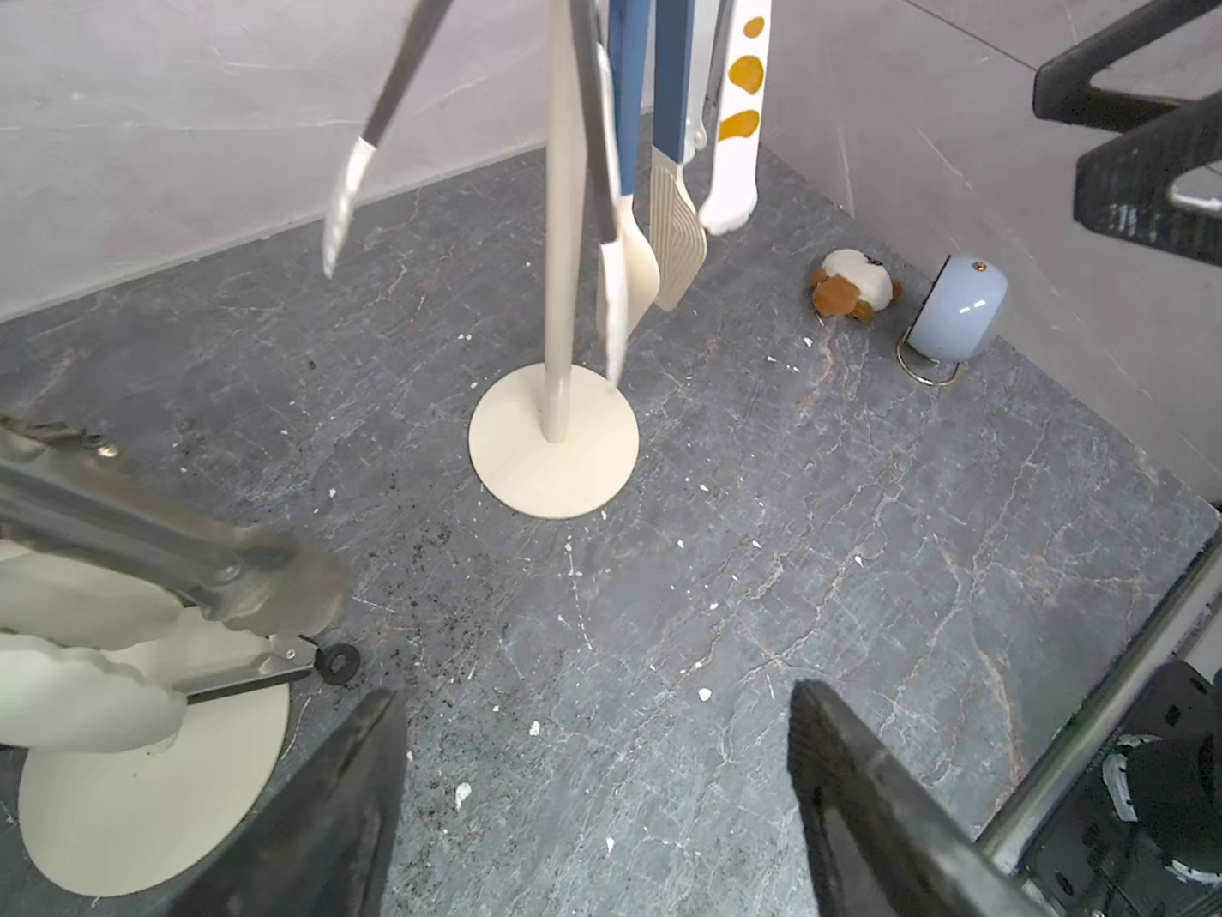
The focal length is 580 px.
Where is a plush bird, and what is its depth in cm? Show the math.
Pixel: (851, 284)
Edge pixels: (817, 270), (883, 309)
Span in the image = √((883 - 817)² + (309 - 270)²) = 77 px
Actual span ≈ 7.3 cm
Distance from the camera = focal length × actual span / span in the image = 580 × 7.3 / 77 = 55.0 cm
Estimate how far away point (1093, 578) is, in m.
0.450
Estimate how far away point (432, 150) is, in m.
0.664
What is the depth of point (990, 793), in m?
0.362
